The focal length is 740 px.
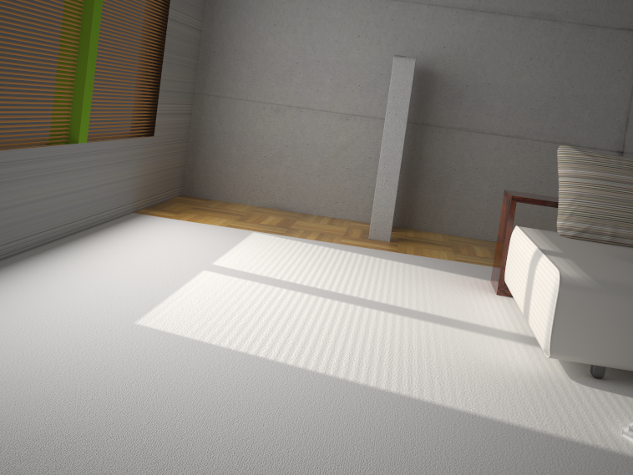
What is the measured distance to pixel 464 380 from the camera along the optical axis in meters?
3.50

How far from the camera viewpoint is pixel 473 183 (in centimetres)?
750

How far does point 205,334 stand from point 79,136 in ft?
7.36

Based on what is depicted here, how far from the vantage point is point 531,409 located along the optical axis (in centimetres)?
325

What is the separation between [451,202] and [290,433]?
5.14 m

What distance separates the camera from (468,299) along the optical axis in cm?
503

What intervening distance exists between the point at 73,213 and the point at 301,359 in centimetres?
259

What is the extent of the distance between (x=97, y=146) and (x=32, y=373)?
2.87m

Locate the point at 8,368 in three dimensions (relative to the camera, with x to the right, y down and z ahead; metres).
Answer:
(-1.19, 0.50, 3.02)

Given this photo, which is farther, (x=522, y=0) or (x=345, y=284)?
(x=522, y=0)

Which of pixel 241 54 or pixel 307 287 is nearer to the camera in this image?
pixel 307 287

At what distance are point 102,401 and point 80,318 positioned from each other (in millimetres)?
958

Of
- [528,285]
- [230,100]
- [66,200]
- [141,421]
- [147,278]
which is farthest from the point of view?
[230,100]

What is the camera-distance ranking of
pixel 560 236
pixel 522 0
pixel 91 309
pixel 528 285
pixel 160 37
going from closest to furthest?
pixel 91 309
pixel 528 285
pixel 560 236
pixel 160 37
pixel 522 0

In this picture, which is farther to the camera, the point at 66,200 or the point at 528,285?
the point at 66,200

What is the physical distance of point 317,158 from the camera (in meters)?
7.65

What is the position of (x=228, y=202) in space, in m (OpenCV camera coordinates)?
(-0.92, -0.37, 7.83)

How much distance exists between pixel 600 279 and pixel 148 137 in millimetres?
4280

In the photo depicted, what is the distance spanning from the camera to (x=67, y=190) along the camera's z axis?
520 centimetres

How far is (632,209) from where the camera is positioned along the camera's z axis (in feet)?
15.6

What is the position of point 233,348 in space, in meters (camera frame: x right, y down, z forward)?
(-0.38, 0.51, 3.54)

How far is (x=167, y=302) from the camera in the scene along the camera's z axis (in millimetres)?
4115

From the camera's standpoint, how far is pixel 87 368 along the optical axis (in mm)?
3108
